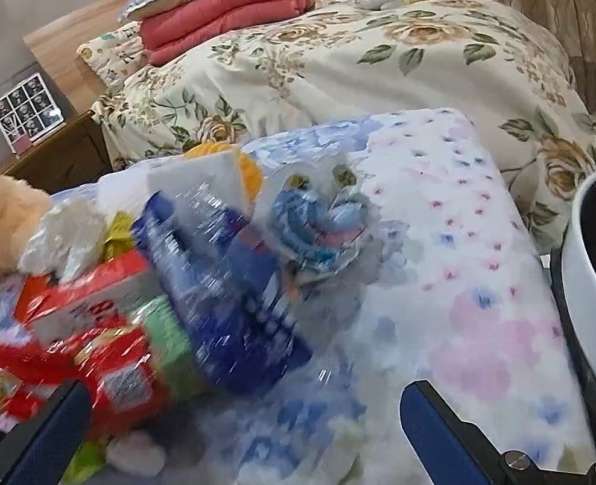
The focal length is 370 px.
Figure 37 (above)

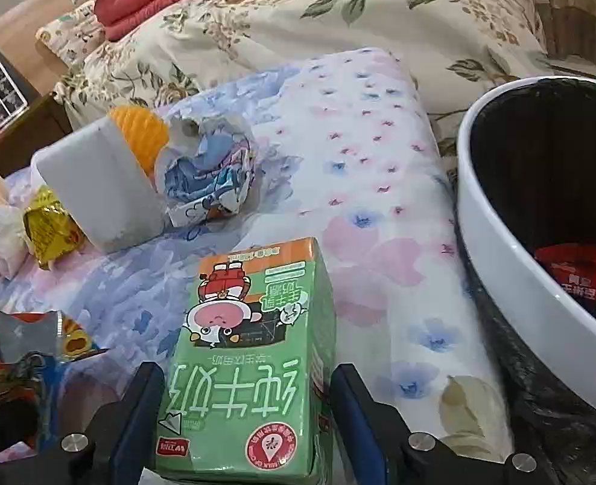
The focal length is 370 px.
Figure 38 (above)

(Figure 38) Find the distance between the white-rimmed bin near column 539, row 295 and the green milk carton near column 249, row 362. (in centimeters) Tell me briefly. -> Best guess: 9.0 cm.
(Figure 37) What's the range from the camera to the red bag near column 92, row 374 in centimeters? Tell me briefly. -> About 12.8 cm from the camera.
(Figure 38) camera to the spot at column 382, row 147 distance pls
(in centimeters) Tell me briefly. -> That's 21.6 cm.
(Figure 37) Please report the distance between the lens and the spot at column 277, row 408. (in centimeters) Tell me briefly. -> 15.7 cm, roughly.
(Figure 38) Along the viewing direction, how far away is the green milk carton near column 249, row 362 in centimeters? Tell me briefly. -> The depth is 10.5 cm.
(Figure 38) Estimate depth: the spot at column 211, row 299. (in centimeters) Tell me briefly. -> Estimated at 12.6 cm.
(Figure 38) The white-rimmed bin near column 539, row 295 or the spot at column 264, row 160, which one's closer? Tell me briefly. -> It looks like the white-rimmed bin near column 539, row 295 is nearer.
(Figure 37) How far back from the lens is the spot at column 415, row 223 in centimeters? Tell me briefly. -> Roughly 22.9 cm.
